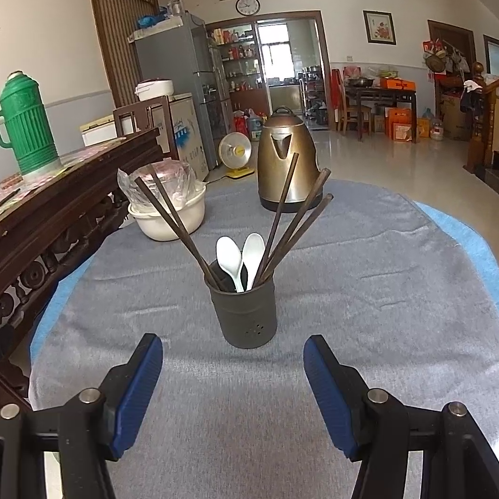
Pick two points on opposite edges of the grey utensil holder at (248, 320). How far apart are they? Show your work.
Actual span ≈ 7.1 cm
Edges: (217, 317), (276, 311)
Span in pixels = √((276 − 217)² + (317 − 311)²) = 59 px
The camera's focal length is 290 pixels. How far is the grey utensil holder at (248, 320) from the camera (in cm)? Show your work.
Distance = focal length × actual span / span in pixels = 290 × 7.1 / 59 = 34.9 cm
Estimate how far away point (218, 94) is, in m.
3.130
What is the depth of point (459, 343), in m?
0.281
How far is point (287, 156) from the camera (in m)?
0.580
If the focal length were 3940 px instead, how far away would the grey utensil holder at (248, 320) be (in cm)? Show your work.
Distance = focal length × actual span / span in pixels = 3940 × 7.1 / 59 = 474.1 cm
